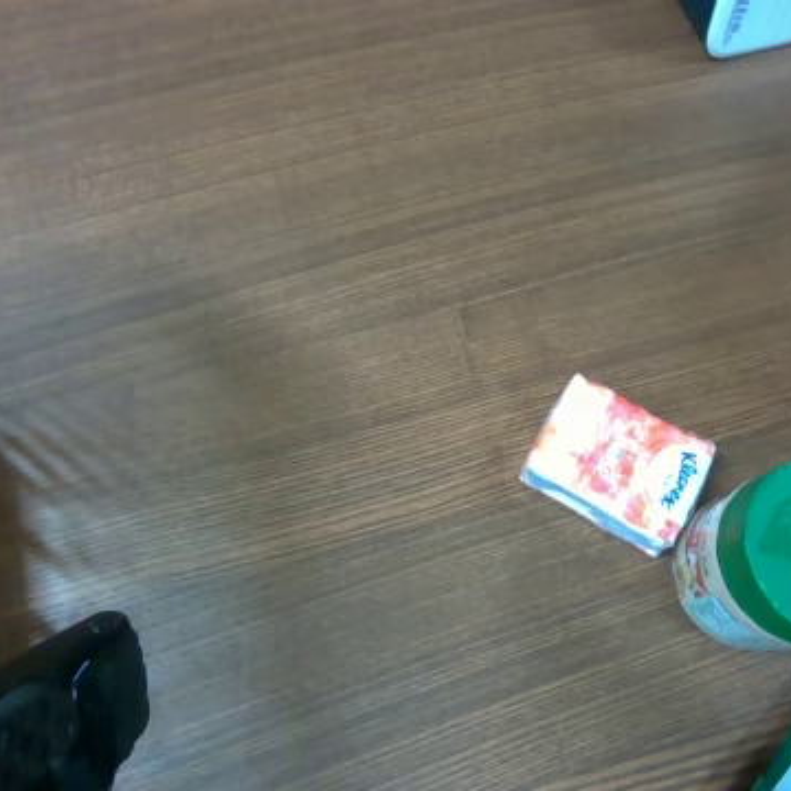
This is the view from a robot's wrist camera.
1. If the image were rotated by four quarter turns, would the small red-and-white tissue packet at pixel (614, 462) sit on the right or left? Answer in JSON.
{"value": "right"}
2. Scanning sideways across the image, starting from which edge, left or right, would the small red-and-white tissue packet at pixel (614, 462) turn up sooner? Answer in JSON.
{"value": "right"}
